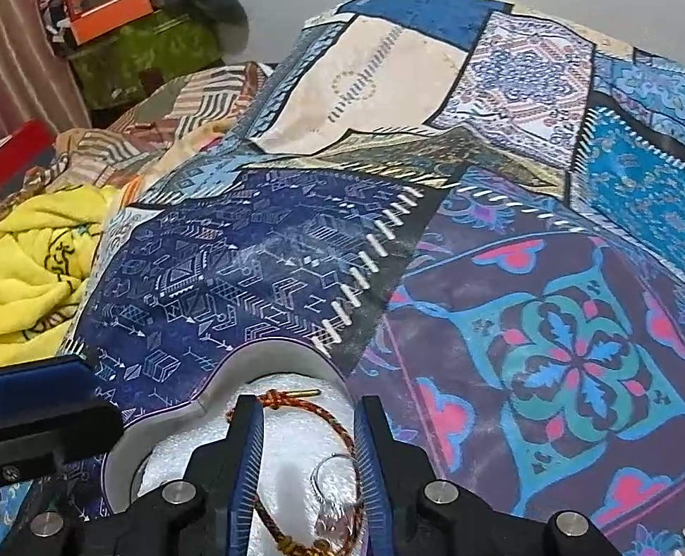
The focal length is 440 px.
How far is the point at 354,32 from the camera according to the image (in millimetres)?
533

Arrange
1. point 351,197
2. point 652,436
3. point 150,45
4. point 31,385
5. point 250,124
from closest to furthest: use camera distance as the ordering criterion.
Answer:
point 31,385 < point 652,436 < point 351,197 < point 250,124 < point 150,45

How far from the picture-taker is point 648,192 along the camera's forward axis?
0.39 m

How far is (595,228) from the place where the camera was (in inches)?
9.38

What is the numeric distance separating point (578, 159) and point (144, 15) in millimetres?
1422

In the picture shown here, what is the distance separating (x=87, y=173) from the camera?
27.85 inches

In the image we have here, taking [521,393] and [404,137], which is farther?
[404,137]

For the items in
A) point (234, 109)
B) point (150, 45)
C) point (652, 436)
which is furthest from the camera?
point (150, 45)

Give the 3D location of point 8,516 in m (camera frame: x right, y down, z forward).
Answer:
(-0.201, 0.145, 0.176)

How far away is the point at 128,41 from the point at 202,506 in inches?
61.45

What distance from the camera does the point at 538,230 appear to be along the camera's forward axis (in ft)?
0.72

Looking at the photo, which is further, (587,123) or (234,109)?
(234,109)

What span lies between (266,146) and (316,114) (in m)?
0.08

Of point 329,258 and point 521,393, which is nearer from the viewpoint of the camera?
point 521,393

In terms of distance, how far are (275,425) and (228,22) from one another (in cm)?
173.0

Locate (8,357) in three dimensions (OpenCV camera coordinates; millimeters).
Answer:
(-331, 76, 335)

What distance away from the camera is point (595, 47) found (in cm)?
50.3

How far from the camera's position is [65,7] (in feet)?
3.81

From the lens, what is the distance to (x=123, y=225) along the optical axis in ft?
1.10

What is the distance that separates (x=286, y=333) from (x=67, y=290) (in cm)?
31.5

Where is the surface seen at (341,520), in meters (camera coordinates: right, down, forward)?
(0.001, 0.079, 0.127)

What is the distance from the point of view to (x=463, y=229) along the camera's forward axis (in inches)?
8.68

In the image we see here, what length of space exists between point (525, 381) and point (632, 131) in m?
0.44
